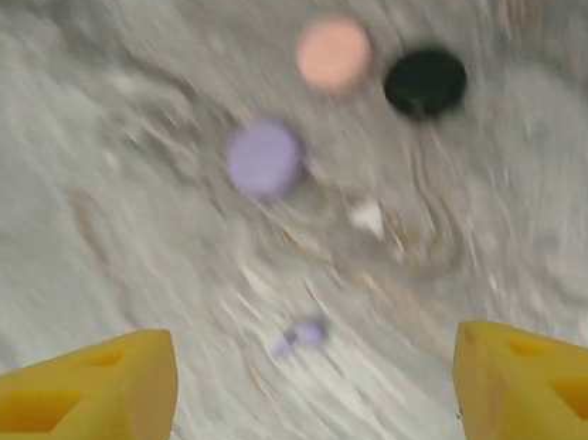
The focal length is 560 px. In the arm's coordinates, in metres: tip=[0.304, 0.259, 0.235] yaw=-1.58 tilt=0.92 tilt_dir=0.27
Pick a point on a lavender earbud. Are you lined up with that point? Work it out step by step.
Lavender earbud: at (303, 334)
Going straight down, the gripper lands at: (462, 376)
Gap right in the picture ≈ -0.084 m
Gap up in the picture ≈ 0.025 m
Picture right, in the arm's axes = (cos(yaw), sin(yaw)) = (cos(-1.58), sin(-1.58)) = (-0.009, -1.000)
Picture up, in the arm's axes = (-sin(yaw), cos(yaw)) = (1.000, -0.009)
Move = gap right × picture right + gap up × picture up = -0.084 × (-0.009, -1.000) + 0.025 × (1.000, -0.009) = (0.026, 0.084) m
Target = tip + move = (0.304, 0.259) + (0.026, 0.084) = (0.330, 0.343) m
Length of the move = √(0.026² + 0.084²) = 0.088 m
Lined up (within 0.02 m)? 0.088 ≥ 0.02, so no
